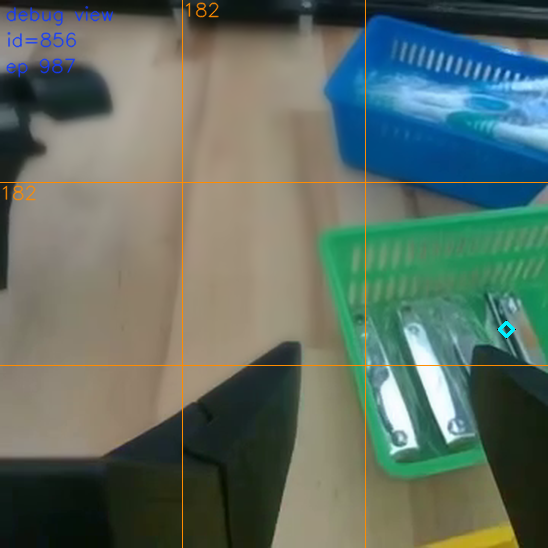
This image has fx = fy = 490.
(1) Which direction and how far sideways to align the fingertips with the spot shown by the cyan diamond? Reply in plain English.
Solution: About 73 mm to the right, I think.
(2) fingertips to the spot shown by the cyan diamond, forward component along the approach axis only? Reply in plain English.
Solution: 139 mm.
